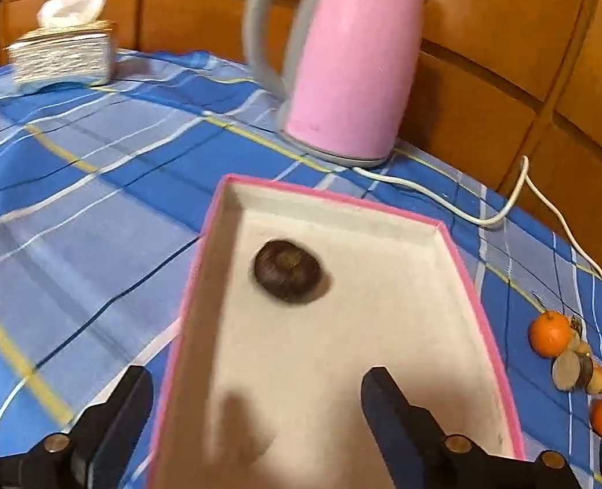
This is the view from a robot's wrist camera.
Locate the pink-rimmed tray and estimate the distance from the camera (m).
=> (482, 330), 0.219 metres
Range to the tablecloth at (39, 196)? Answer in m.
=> 0.247
